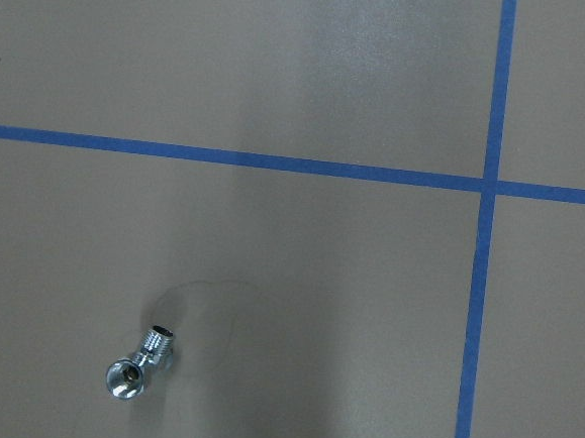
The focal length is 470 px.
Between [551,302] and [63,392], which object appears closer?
[551,302]

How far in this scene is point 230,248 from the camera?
1.138 ft

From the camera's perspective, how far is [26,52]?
368mm

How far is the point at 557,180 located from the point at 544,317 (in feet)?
0.32

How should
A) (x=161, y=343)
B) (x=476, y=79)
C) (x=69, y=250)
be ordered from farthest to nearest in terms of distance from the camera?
(x=69, y=250) → (x=476, y=79) → (x=161, y=343)

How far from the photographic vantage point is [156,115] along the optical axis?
356 millimetres

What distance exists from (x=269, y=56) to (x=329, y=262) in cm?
16.1

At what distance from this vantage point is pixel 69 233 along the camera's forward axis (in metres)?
0.36

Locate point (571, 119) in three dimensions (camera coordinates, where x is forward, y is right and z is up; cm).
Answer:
(32.9, 19.9, 7.1)

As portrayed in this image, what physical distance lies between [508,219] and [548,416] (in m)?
0.14

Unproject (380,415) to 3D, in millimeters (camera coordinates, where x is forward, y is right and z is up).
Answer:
(332, 62, -139)

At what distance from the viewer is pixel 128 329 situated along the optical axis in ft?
1.15

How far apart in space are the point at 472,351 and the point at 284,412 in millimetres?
140

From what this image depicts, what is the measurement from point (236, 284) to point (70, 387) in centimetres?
14.6

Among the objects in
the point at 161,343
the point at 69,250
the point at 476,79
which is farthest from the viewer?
the point at 69,250

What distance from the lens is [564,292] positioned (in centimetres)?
32.5

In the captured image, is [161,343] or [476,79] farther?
[476,79]

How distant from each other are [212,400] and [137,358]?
0.229 ft

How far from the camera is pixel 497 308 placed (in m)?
0.33

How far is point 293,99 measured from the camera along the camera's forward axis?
0.35 meters

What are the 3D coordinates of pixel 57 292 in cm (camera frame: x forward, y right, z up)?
(35.7, -17.7, -5.5)

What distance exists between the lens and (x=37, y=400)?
0.35 m

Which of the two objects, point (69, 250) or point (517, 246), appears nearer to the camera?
point (517, 246)
